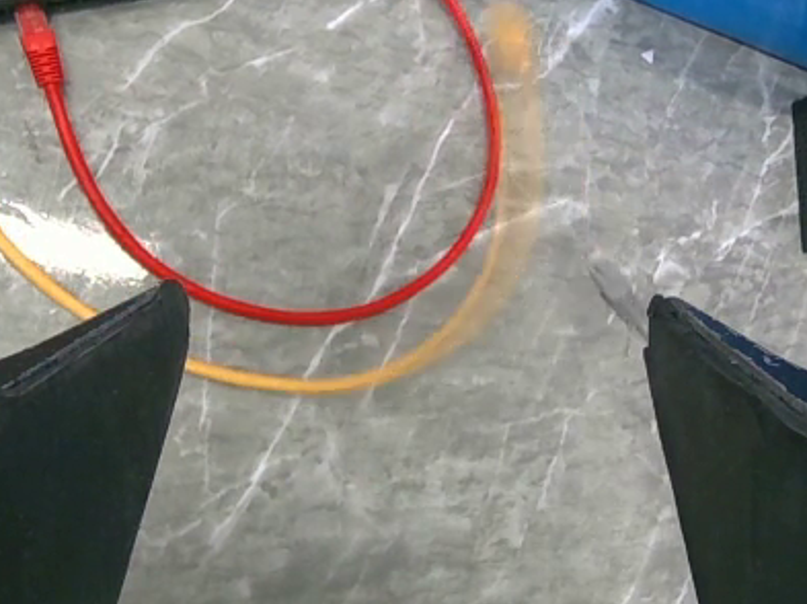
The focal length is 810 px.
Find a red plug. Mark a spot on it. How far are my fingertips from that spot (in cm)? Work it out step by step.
Where the fingertips would meet: pixel (414, 310), depth ≈ 14.9 cm
Red plug: pixel (31, 23), depth ≈ 33.3 cm
Forward = object depth − fingertip depth = 33.3 − 14.9 = 18.4 cm
Right of the fingertips ≈ -16.7 cm
Down from the fingertips ≈ -9.7 cm
Total distance = √(forward² + right² + down²) = √(18.4² + (-16.7)² + (-9.7)²) = 26.7 cm
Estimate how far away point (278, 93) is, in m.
0.386
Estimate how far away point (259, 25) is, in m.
0.388
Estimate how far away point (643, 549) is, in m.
0.418
